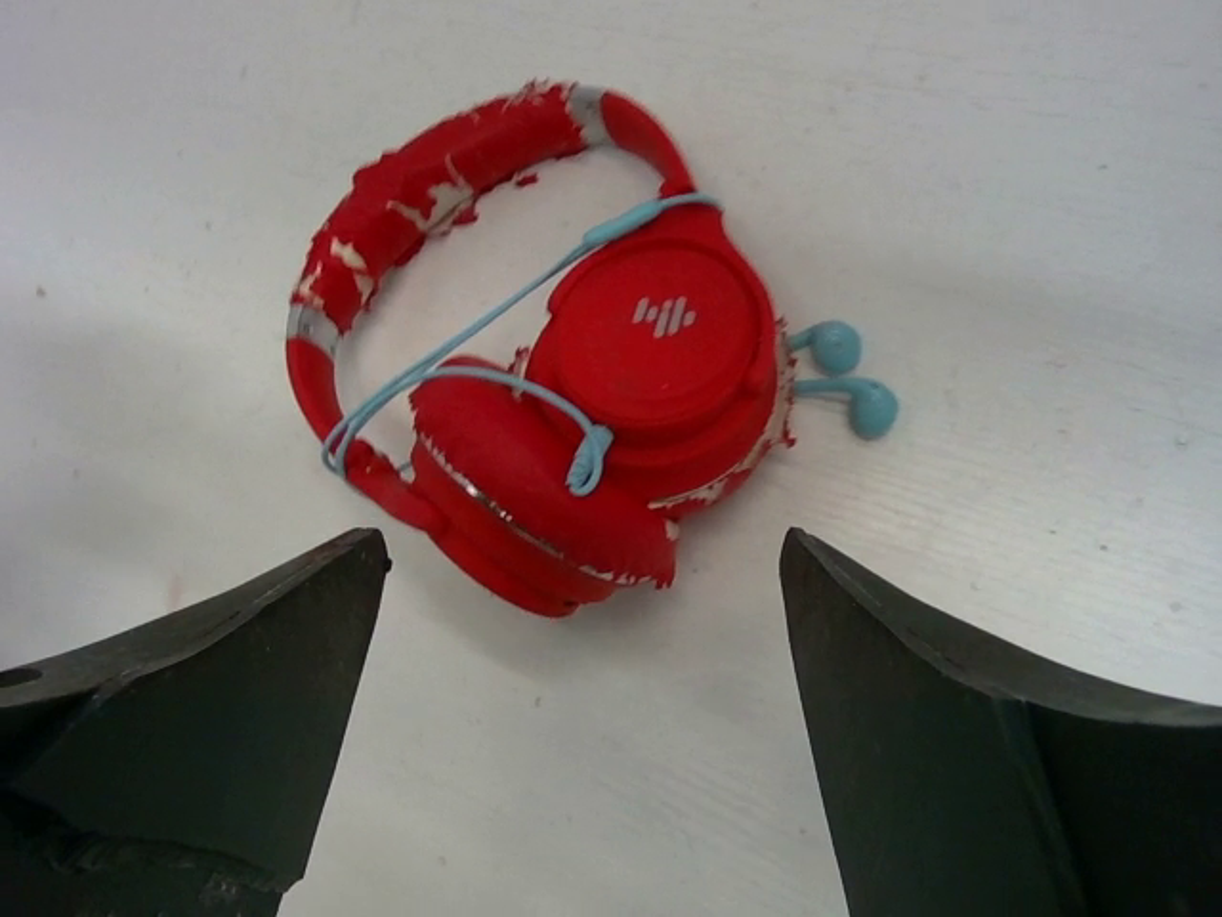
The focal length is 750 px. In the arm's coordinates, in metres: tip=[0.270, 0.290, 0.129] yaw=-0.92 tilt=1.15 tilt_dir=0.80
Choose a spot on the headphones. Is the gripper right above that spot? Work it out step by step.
Headphones: pixel (659, 335)
Where the gripper would land: (668, 584)
Offset right in the image ≈ 0.004 m
Offset up in the image ≈ 0.066 m
Image right, in the arm's axes = (cos(yaw), sin(yaw)) = (cos(-0.92), sin(-0.92)) = (0.606, -0.796)
Image up, in the arm's axes = (-sin(yaw), cos(yaw)) = (0.796, 0.606)
Move = offset right × image right + offset up × image up = 0.004 × (0.606, -0.796) + 0.066 × (0.796, 0.606) = (0.055, 0.037) m
New position = tip + move = (0.270, 0.290) + (0.055, 0.037) = (0.325, 0.327) m
Length of the move = √(0.055² + 0.037²) = 0.066 m
Lined up (within 0.02 m)? 0.066 ≥ 0.02, so no
